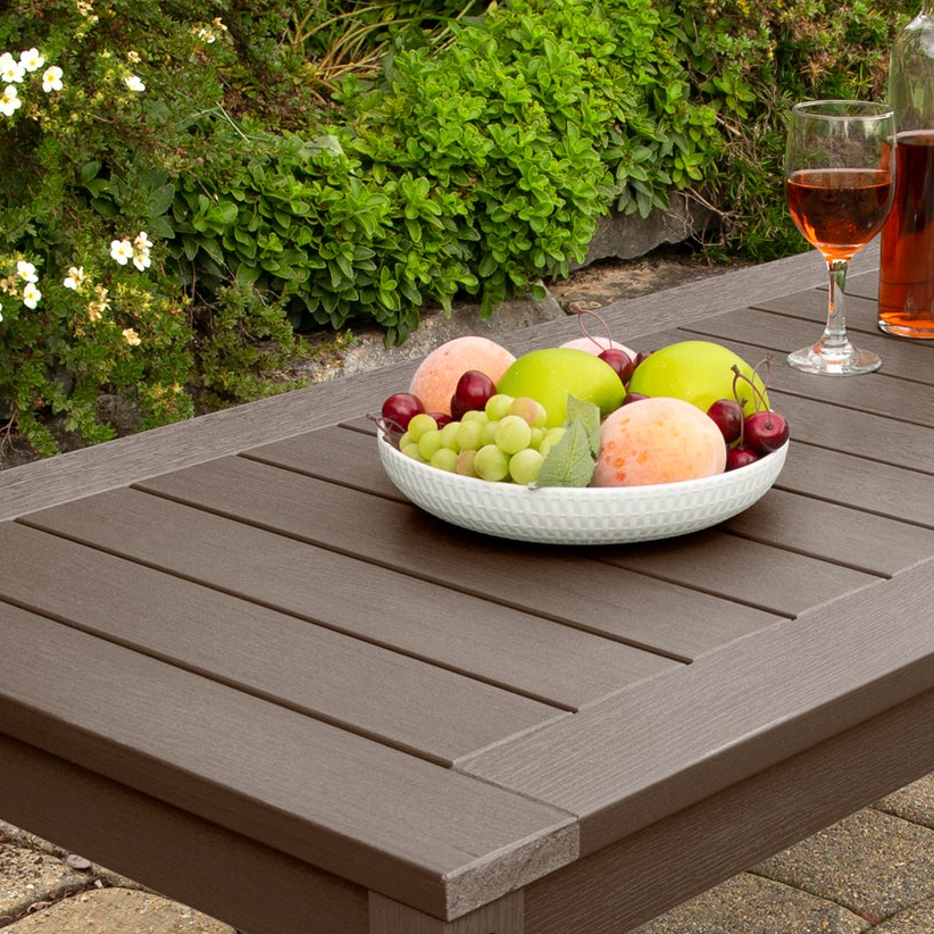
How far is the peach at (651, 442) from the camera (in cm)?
195.7
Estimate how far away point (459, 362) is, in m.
2.160
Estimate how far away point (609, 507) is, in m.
1.966
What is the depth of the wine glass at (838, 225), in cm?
233.8
